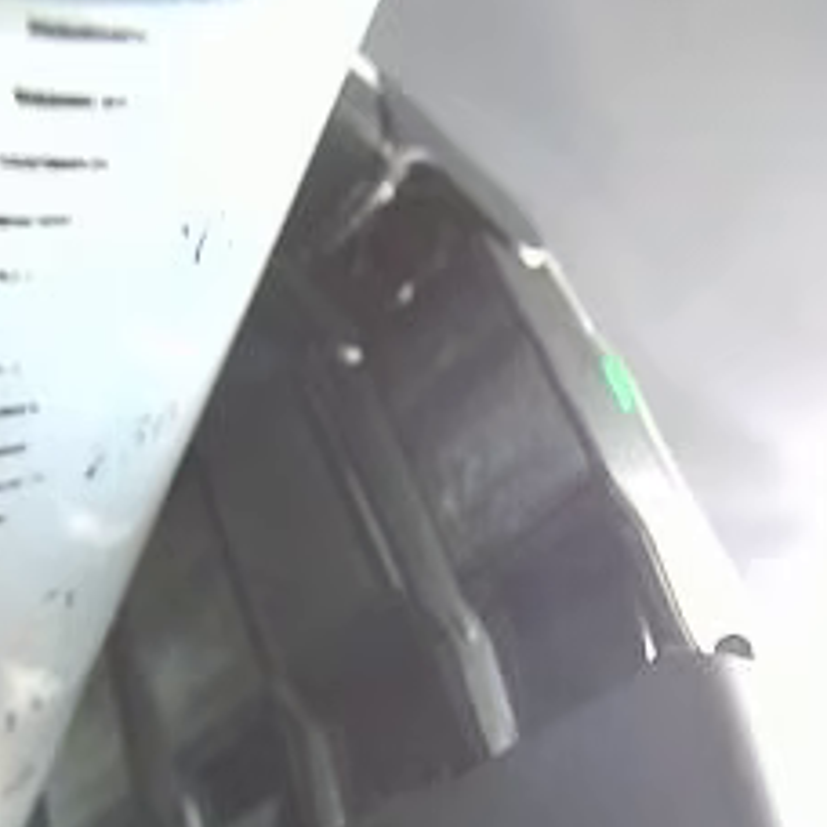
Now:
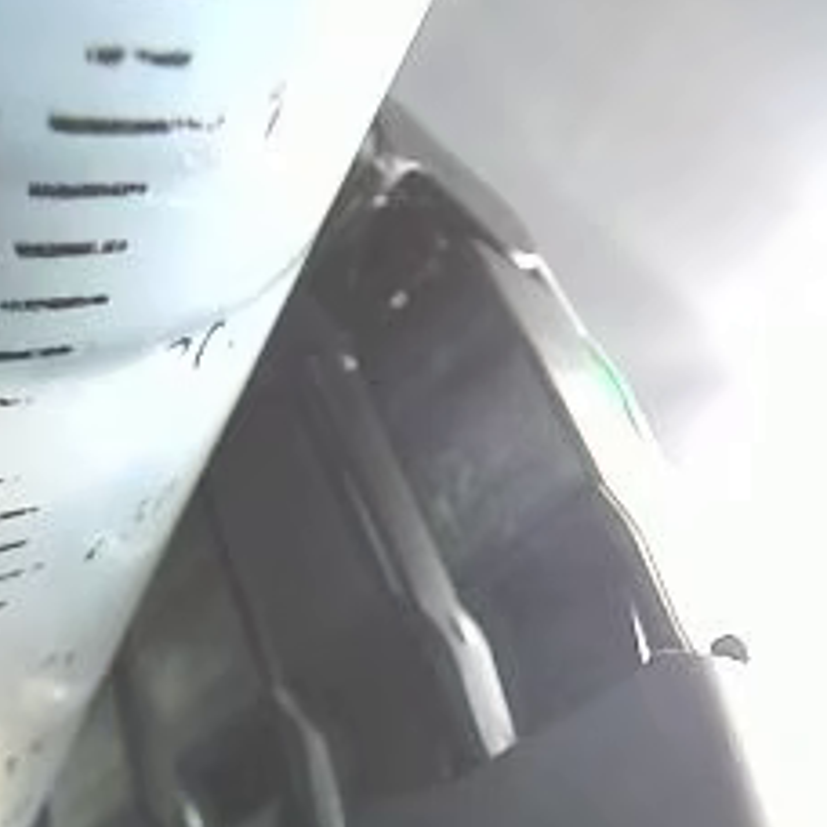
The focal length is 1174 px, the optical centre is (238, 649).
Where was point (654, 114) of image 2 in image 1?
[736, 259]
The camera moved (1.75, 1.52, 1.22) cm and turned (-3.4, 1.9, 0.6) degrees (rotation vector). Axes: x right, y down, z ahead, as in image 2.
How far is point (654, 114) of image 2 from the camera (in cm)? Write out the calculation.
Same point in image 1: (736, 259)
Lens distortion: small
Corrected for the turn = (736, 259) rotated by (3.4, -1.9, -0.6) degrees = (696, 181)
Parallax in y = 181 - 114 = 67 px
Pixels from centre = 181 - 649 = -468 px
Depth = (focal length · move down - pixels from centre · move ahead) / parallax = (1174 · 1.52 - (-468) · 1.22) / 67 = (1784.48 - (-570.96)) / 67 = 2355.44 / 67 = 35.2 cm
